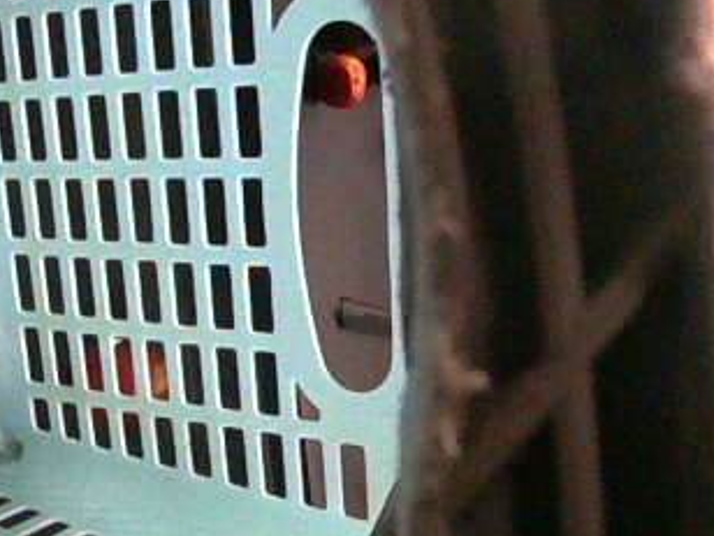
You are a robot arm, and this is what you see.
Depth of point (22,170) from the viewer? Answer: 13 inches
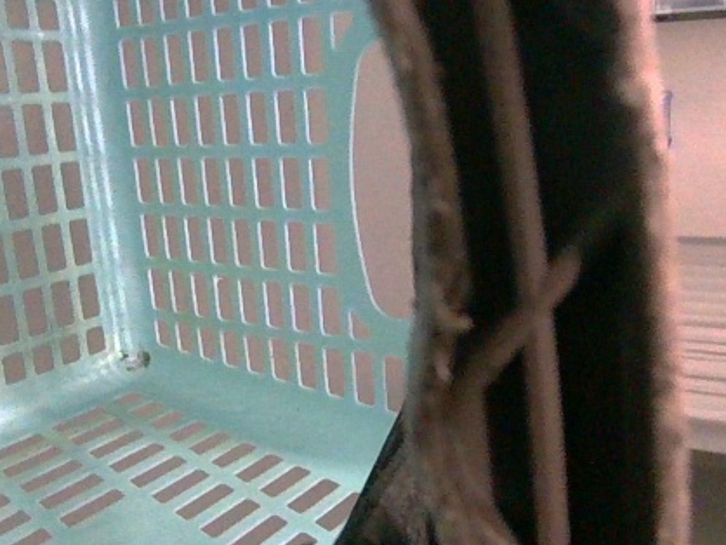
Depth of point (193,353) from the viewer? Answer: 13 inches
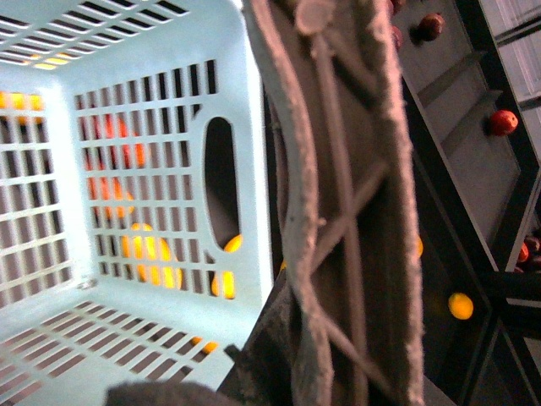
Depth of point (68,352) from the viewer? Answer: 10 inches
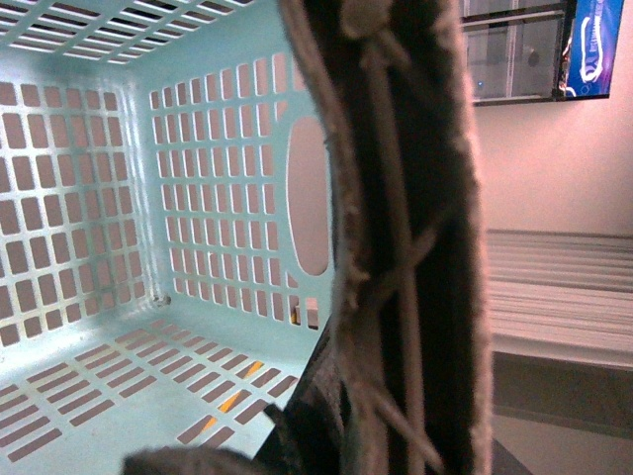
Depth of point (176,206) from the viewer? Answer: 13 inches
